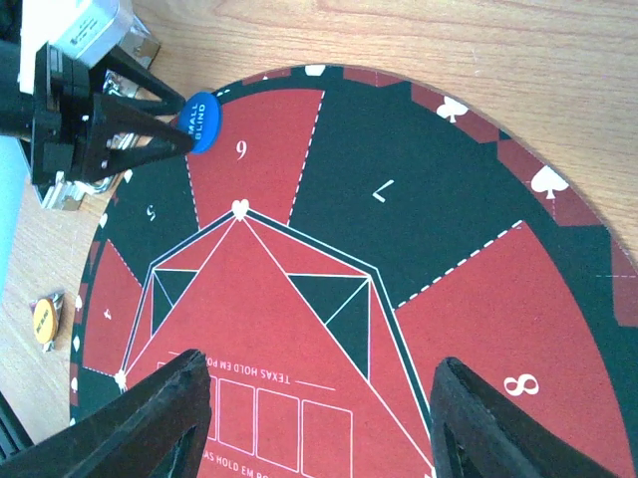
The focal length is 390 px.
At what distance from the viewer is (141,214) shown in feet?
1.144

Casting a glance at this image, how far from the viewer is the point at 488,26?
192 millimetres

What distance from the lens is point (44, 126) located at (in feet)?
0.715

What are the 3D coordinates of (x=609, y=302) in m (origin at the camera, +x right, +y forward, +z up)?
(0.119, 0.158, -0.027)

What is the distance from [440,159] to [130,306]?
295mm

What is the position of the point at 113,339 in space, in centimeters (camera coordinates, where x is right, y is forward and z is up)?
(-19.3, 36.3, -9.6)

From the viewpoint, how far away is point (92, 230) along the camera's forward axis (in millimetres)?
402

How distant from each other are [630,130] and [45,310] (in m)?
0.516

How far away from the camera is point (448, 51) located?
0.667 ft

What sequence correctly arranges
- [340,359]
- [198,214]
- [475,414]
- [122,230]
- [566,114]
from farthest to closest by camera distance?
[122,230] → [198,214] → [340,359] → [566,114] → [475,414]

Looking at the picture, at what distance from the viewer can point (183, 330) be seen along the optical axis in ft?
1.007

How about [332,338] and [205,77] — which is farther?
[205,77]

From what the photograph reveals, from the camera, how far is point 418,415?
0.654 feet

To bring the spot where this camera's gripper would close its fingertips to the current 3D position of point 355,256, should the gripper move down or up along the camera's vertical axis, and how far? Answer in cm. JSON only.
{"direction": "up", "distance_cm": 2.2}

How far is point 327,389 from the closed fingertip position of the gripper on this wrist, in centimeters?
14.7

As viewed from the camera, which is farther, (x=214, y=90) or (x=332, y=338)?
(x=214, y=90)

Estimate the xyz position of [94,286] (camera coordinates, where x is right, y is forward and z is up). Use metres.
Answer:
(-0.225, 0.389, -0.049)

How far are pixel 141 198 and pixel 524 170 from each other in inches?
12.10

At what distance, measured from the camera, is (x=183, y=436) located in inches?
3.23

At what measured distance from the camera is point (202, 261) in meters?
0.299

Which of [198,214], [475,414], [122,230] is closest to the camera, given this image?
[475,414]

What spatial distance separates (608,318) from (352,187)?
0.448ft

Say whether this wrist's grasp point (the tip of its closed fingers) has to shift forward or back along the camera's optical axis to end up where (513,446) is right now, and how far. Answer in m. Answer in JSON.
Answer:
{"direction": "back", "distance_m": 0.039}

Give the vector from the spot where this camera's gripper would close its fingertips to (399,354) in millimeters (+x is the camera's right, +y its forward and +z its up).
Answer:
(41, 111, -29)

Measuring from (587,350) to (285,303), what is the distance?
16.1 cm
